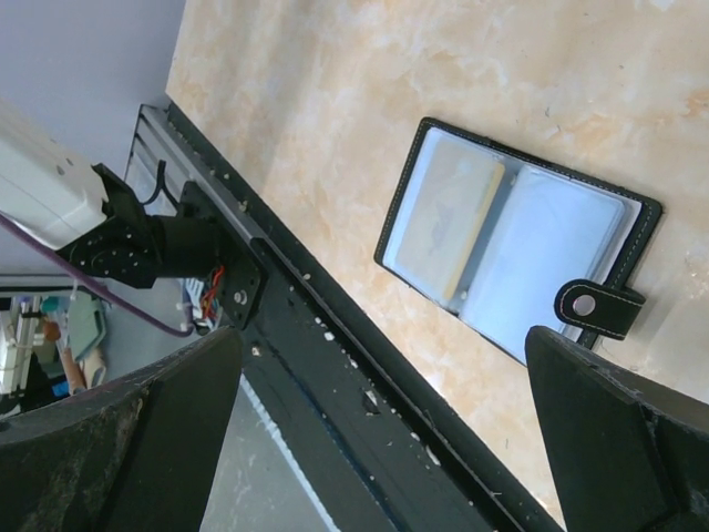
[INFO] more remote of the card holder near x=513, y=261 and the table near x=702, y=134: card holder
[INFO] more remote of point x=492, y=381 and point x=598, y=101: point x=492, y=381
[INFO] more remote of point x=121, y=395 and point x=197, y=24: point x=197, y=24
[INFO] more remote of point x=361, y=504 and point x=104, y=411: point x=361, y=504
[INFO] point x=688, y=324 distance from viewpoint (inches): 8
